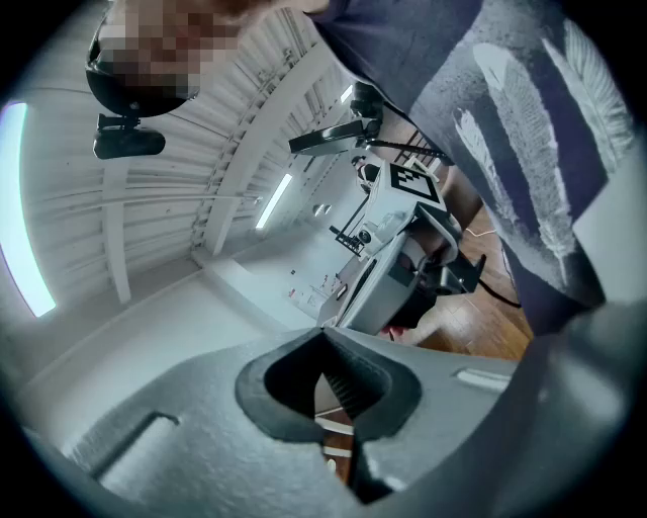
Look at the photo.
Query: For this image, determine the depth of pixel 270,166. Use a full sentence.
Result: The distance between the camera and pixel 270,166 comes out to 2.79 m.
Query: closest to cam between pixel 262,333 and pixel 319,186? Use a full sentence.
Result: Of pixel 262,333 and pixel 319,186, the lower depth value goes to pixel 262,333.
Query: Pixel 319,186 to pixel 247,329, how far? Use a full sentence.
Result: The direct distance between pixel 319,186 and pixel 247,329 works out to 4.02 m.
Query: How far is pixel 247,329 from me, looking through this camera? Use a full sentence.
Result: Relative to the camera, pixel 247,329 sits at a depth of 2.15 m.
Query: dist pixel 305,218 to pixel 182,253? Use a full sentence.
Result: The estimated distance from pixel 182,253 to pixel 305,218 is 3.42 m.
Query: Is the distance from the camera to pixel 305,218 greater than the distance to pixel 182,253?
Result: yes
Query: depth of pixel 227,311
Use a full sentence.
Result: Pixel 227,311 appears at a camera distance of 2.16 m.
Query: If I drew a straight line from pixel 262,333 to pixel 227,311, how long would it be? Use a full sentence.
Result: The distance of pixel 262,333 from pixel 227,311 is about 0.67 m.
